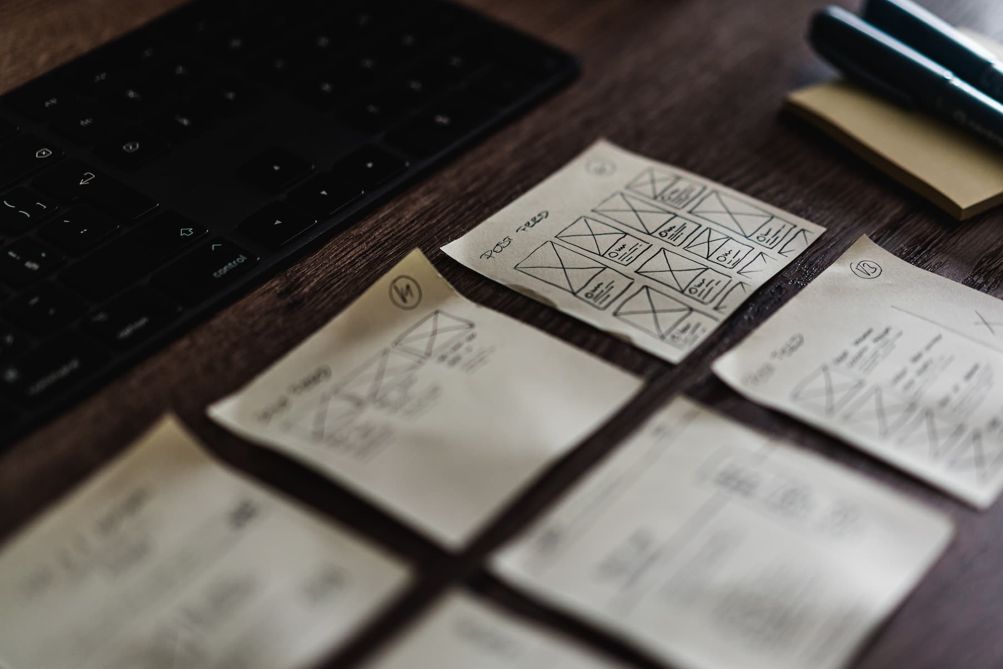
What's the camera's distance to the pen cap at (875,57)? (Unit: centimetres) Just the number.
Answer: 44
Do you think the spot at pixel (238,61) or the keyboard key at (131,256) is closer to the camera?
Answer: keyboard key at (131,256)
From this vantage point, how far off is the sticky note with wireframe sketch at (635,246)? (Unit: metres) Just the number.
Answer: 0.40
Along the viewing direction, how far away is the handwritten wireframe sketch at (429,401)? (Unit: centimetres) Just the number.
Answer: 35
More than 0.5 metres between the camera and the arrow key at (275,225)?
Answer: nope
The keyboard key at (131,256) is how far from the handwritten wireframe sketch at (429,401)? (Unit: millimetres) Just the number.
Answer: 85
